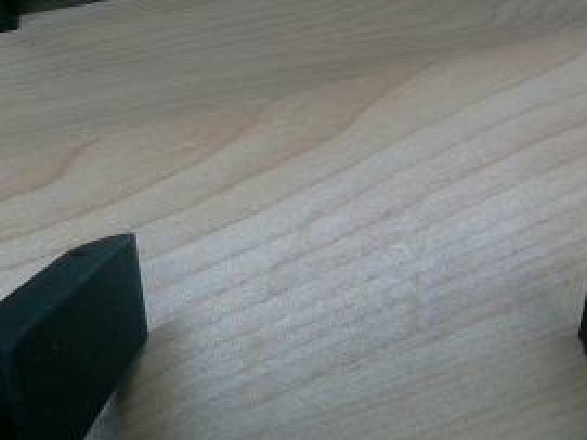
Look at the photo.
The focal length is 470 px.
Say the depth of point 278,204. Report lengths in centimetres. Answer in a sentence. From where the picture was taken, point 278,204 is about 6.3 cm away.
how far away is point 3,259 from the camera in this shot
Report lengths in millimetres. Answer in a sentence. From the viewpoint of this photo, point 3,259 is 60 mm away.
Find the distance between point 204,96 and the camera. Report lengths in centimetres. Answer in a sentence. Point 204,96 is at a depth of 7.7 cm.
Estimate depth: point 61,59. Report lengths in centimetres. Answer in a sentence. The estimated depth of point 61,59 from the camera is 8.4 cm.
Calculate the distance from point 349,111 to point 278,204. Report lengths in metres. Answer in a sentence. The real-world distance between point 349,111 and point 278,204 is approximately 0.021 m.
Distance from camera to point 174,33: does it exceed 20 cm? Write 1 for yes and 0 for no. 0
